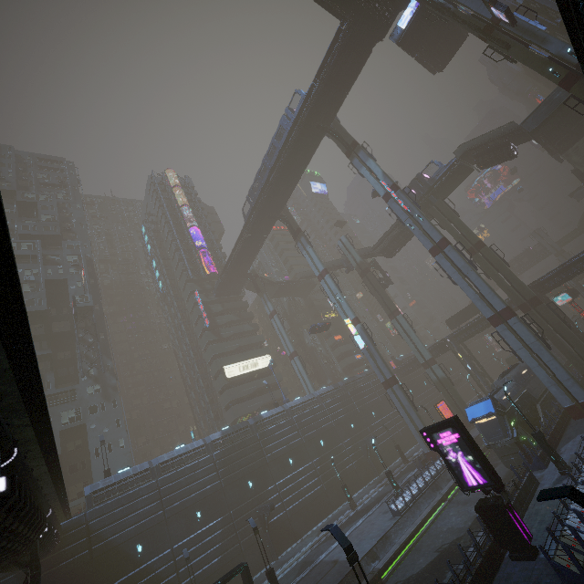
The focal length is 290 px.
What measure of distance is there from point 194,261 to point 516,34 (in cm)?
5745

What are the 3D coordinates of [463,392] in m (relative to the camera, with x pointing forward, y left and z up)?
(64.25, -37.65, -22.19)

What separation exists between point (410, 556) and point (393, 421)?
3089 cm

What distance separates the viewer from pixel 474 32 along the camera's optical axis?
89.2ft

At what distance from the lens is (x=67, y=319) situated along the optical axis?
48.7m

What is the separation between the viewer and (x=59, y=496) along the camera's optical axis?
678 inches

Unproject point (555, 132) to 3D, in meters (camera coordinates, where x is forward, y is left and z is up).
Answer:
(38.12, -34.37, 20.79)

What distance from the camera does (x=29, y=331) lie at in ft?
17.4

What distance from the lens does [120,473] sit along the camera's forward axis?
29641mm

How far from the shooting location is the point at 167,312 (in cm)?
6644

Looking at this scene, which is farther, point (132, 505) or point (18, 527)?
point (132, 505)

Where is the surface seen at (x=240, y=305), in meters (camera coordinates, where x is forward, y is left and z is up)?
(64.69, 11.42, -2.93)

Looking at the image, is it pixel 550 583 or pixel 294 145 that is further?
pixel 294 145

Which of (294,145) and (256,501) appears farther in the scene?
(294,145)

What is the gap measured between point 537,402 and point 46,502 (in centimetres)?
3693

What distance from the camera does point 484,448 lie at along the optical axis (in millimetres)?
31109

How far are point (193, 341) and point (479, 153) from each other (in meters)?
58.3

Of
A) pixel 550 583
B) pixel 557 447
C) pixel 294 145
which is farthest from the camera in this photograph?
pixel 294 145

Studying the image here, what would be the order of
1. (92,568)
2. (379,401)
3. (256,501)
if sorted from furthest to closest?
1. (379,401)
2. (256,501)
3. (92,568)

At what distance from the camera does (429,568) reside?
703 inches

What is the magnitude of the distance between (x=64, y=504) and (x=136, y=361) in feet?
194

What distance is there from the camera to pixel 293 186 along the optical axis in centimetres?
4616

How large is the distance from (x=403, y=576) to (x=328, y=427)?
80.7ft
